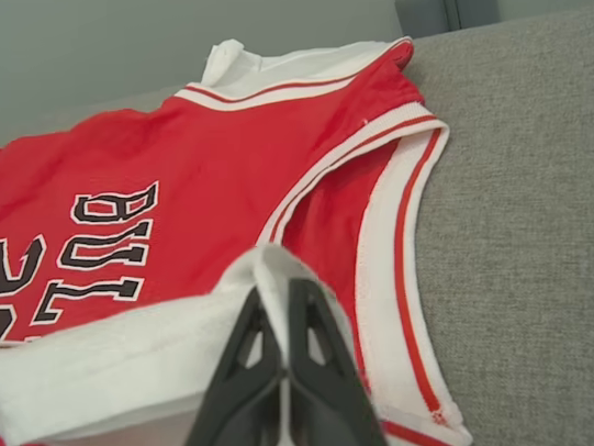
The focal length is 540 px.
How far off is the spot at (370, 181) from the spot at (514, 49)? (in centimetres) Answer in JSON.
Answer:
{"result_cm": 10.3}
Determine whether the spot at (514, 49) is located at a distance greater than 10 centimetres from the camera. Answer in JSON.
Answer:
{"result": true}
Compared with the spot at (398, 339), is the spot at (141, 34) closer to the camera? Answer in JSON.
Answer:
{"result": false}
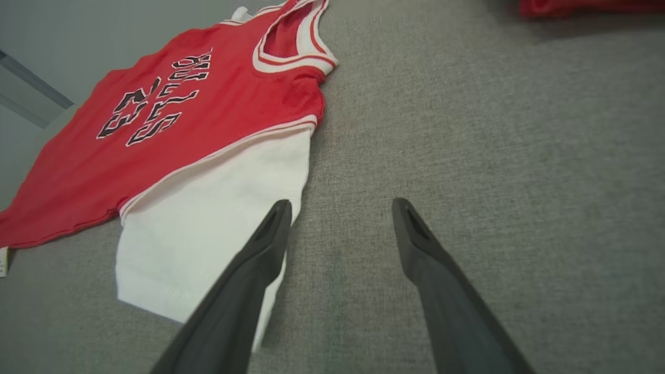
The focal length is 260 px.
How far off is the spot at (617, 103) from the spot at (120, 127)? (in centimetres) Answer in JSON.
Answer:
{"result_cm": 41.5}
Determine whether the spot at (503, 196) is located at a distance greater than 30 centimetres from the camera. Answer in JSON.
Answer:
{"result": false}
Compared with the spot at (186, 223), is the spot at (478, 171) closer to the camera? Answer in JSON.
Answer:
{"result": true}
